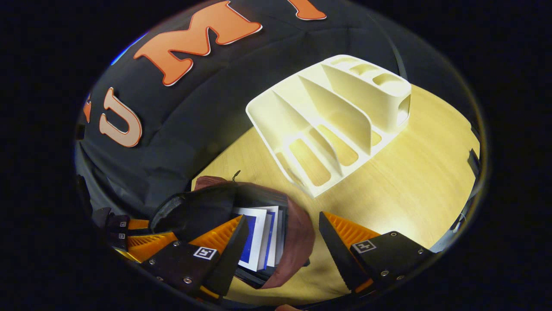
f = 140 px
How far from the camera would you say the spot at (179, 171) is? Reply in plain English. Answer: Approximately 580mm.
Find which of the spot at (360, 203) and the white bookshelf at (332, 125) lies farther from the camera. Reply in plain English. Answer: The white bookshelf at (332, 125) lies farther out.
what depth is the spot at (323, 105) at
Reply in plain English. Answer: Approximately 316mm.
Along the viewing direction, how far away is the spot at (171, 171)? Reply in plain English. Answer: 556mm from the camera.
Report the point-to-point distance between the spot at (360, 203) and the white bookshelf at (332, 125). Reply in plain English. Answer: Around 250mm.
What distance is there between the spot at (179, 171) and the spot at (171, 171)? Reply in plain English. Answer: It comes to 45mm.
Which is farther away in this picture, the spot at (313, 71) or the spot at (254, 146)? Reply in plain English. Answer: The spot at (254, 146) is more distant.
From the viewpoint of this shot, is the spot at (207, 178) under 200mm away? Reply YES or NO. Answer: NO
